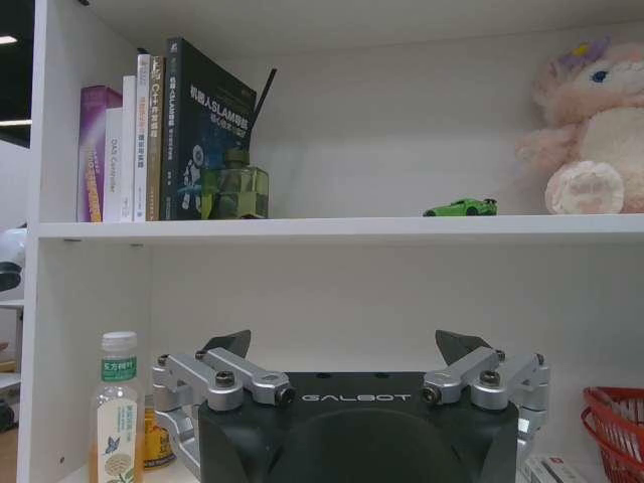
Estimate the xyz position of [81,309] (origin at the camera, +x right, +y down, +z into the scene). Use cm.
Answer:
(-34.7, 9.0, 56.5)

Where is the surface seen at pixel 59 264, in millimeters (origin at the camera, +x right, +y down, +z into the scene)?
(-355, 24, 531)

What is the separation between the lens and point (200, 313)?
0.708 m

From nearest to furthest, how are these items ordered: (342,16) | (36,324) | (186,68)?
(36,324) < (186,68) < (342,16)

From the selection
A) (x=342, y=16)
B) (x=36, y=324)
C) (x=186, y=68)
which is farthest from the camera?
(x=342, y=16)

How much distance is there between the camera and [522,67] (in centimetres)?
62.1

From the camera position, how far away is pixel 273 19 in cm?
59.9

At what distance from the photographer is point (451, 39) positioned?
0.642m

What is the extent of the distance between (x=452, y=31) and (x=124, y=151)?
52.7 cm

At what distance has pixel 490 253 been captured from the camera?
623 millimetres

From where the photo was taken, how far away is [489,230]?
398mm

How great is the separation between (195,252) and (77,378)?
0.264 m

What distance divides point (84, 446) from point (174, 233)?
366 mm

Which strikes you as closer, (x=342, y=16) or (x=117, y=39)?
(x=342, y=16)

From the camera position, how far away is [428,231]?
16.13 inches

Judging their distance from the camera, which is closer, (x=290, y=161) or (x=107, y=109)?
(x=107, y=109)

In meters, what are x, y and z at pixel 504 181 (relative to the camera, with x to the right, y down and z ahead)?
(0.286, -0.102, 0.620)

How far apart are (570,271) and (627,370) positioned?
16.5 centimetres

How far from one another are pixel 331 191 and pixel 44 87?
1.391 feet

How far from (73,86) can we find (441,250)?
23.41 inches

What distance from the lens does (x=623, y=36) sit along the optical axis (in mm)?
597

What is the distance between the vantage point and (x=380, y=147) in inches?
25.91

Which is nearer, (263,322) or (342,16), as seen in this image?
(342,16)
